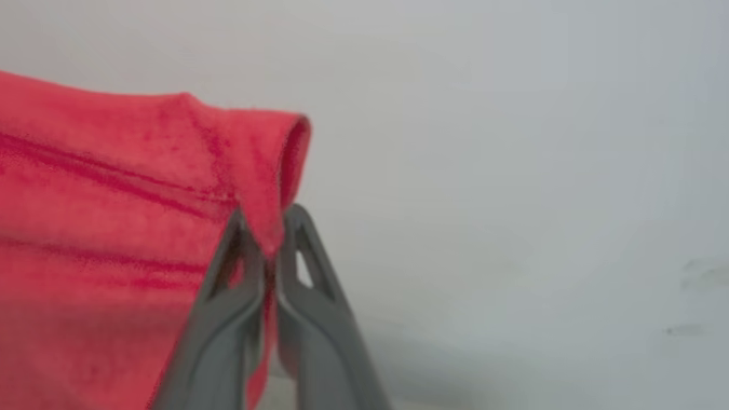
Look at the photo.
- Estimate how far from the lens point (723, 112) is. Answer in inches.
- Its depth is about 17.3 inches.
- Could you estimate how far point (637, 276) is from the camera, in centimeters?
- Estimated at 57.1 centimeters.
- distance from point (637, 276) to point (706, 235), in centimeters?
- approx 7.0 centimeters
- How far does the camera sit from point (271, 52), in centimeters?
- It's 37.5 centimeters away.
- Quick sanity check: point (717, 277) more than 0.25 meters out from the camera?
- Yep.
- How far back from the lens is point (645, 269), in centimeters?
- Maybe 56.5 centimeters.
